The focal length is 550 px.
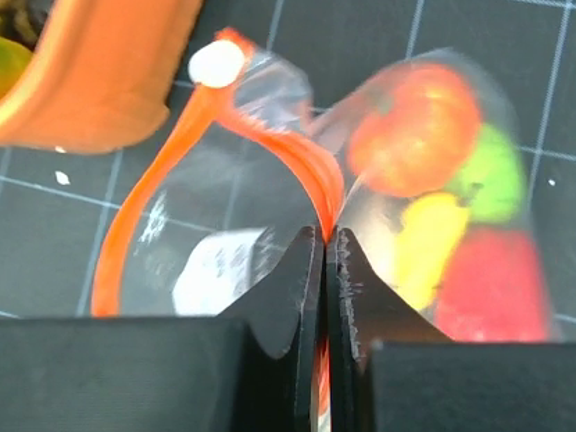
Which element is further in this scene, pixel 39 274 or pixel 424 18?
pixel 39 274

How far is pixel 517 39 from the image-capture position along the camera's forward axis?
371mm

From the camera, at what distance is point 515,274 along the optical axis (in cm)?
35.0

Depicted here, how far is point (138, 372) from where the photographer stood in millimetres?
35

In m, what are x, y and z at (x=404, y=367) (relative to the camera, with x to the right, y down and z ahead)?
(0.008, 0.011, 0.039)

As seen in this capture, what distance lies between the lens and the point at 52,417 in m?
0.03

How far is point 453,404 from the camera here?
0.03 m

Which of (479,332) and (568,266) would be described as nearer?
(479,332)

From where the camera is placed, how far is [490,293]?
337 mm

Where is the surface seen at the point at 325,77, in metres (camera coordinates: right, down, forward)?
(0.029, -0.106, 0.409)

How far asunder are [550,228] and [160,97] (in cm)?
29.7

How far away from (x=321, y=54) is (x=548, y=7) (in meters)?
0.17

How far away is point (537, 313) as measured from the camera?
35.8cm

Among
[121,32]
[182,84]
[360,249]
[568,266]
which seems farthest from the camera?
[182,84]

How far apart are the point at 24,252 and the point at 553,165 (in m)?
0.42

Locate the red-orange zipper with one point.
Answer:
[135,200]

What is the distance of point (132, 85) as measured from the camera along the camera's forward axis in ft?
1.19

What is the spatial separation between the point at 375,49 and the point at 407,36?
0.084 feet
